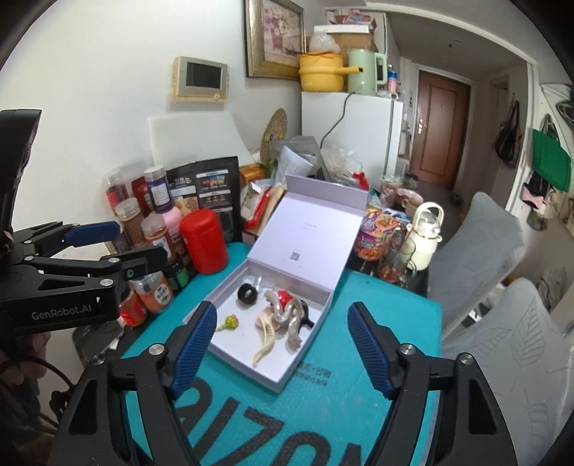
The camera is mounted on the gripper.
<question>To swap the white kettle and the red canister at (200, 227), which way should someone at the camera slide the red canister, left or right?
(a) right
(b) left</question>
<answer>a</answer>
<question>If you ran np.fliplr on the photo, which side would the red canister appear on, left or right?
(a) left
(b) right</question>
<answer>b</answer>
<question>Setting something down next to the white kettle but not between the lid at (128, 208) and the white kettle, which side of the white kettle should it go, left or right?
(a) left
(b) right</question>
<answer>b</answer>
